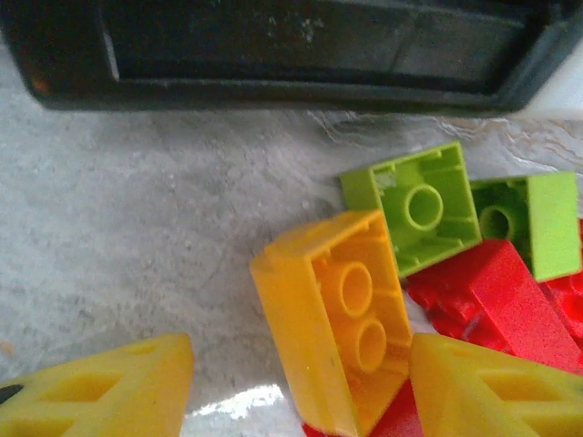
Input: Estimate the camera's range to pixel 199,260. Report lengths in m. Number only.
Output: 0.104
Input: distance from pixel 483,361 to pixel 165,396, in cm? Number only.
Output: 6.7
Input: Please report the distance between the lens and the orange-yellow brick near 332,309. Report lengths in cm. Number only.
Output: 8.5
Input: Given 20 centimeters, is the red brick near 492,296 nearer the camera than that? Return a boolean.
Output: True
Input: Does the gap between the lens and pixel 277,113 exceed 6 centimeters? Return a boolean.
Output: True
